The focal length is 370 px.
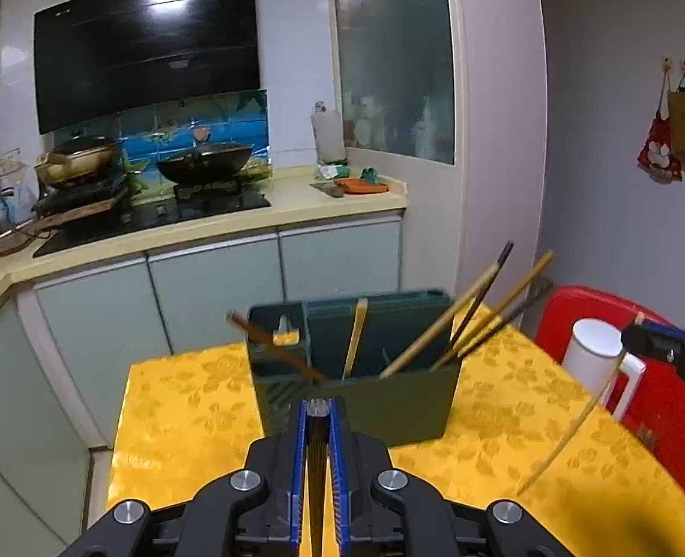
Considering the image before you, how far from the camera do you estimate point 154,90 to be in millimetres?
1065

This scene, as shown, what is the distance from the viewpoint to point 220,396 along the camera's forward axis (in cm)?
47.4

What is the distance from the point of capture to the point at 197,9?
1.00 meters

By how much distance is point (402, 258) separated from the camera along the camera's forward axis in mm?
1179

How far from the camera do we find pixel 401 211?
1118 mm

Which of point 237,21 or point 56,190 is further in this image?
point 237,21

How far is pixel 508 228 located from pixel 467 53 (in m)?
0.47

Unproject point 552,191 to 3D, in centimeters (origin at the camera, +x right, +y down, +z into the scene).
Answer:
(133.2, -57.9, 203.7)

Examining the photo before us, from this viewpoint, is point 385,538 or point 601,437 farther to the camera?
point 601,437

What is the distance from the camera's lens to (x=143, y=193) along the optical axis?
50.92 inches

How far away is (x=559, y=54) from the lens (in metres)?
1.64

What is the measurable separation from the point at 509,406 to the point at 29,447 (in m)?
1.10

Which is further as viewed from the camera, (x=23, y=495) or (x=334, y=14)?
(x=334, y=14)

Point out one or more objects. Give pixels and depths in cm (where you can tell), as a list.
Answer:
- dark chopstick (316, 521)
- pale chopstick (568, 437)
- yellow table (187, 419): 43.1 cm
- dark green utensil holder (397, 407): 36.4 cm

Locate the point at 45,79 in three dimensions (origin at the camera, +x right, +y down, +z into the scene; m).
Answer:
(-1.021, -0.761, 0.859)

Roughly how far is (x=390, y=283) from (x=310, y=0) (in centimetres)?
122.5

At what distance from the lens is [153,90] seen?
106.4 cm

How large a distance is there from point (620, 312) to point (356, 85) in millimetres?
1160
